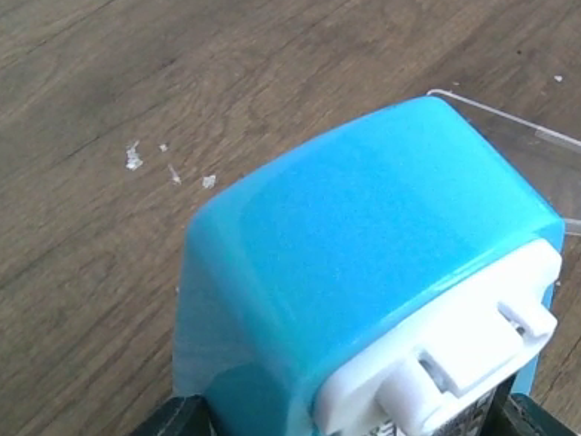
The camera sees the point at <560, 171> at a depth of 0.307 m.
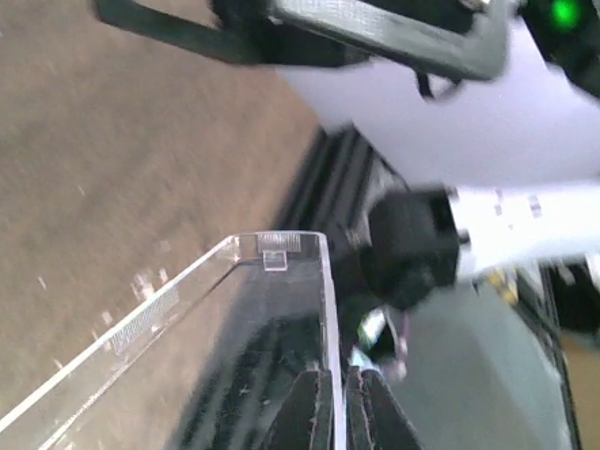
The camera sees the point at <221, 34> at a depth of 0.221 m.
